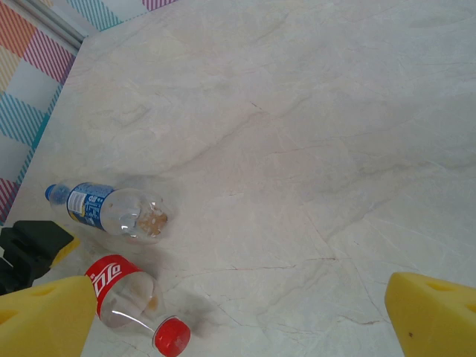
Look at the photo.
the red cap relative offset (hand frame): Left: 5.6cm, down: 16.2cm and forward: 10.0cm
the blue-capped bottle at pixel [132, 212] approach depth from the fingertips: 20.2cm
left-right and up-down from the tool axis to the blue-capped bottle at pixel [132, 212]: Left: 11.4cm and down: 10.0cm
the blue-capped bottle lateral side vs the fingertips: Left
